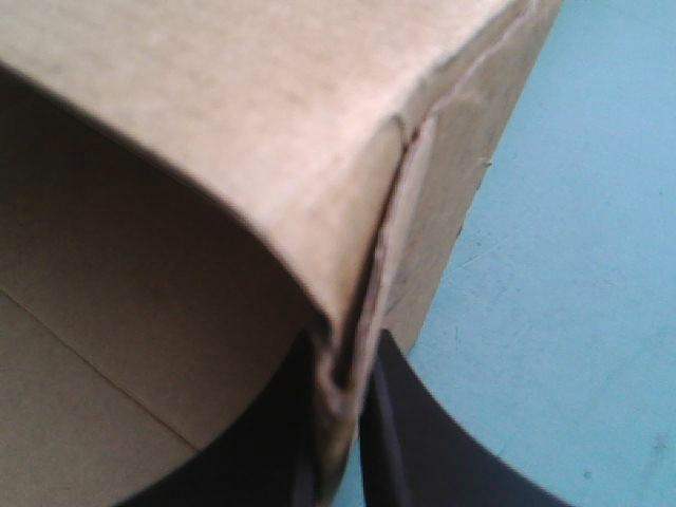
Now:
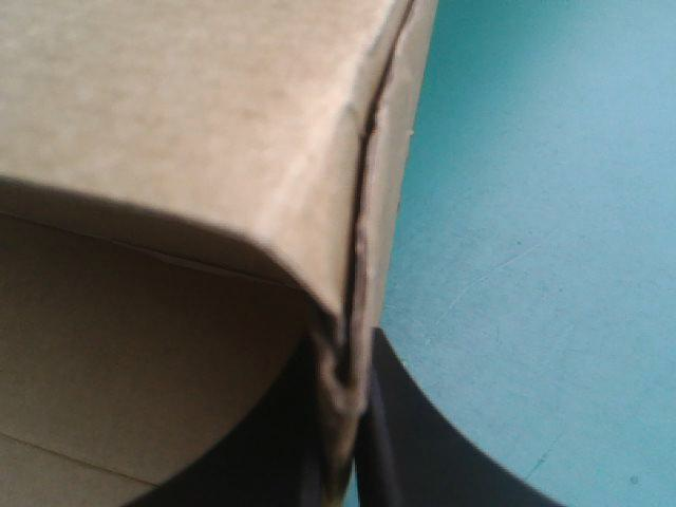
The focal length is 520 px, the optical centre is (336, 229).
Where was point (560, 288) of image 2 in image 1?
[518, 288]
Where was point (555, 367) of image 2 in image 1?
[512, 365]
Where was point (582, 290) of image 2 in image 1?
[539, 290]
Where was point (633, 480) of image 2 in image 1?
[587, 476]
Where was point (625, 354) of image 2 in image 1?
[580, 352]
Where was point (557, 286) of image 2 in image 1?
[515, 286]
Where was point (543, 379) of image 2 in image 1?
[501, 377]
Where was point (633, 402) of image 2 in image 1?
[587, 399]
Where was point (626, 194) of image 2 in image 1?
[583, 197]
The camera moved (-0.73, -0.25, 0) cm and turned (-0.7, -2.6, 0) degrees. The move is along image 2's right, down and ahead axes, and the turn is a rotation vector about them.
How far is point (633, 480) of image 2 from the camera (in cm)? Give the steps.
Match in image 1: (587, 476)
Lens distortion: small
Without the rotation = (587, 476) rotated by (0.7, 2.6, 0) degrees = (615, 474)
Disparity in x = 615 - 633 = -18 px
Pixels from centre = 615 - 336 = 279 px
Depth = (focal length * move right - pixels from centre * move ahead) / disparity = (520 * (-0.73) - 279 * 0) / (-18) = (-379.6 - 0) / (-18) = -379.6 / (-18) = 21.1 cm
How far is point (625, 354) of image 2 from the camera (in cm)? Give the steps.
Match in image 1: (580, 352)
Lens distortion: small
Without the rotation = (580, 352) rotated by (0.7, 2.6, 0) degrees = (609, 348)
Disparity in x = 609 - 625 = -16 px
Pixels from centre = 609 - 336 = 273 px
Depth = (focal length * move right - pixels from centre * move ahead) / disparity = (520 * (-0.73) - 273 * 0) / (-16) = (-379.6 - 0) / (-16) = -379.6 / (-16) = 23.7 cm
